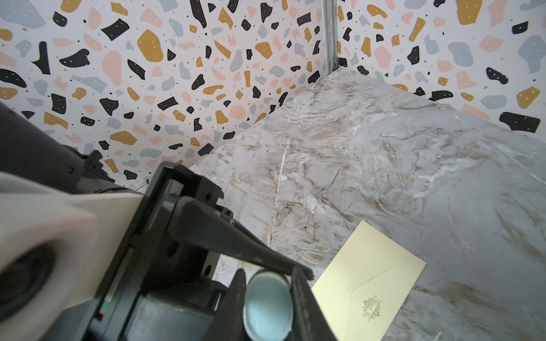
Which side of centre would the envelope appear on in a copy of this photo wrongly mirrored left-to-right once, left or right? left
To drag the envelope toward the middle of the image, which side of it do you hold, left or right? left
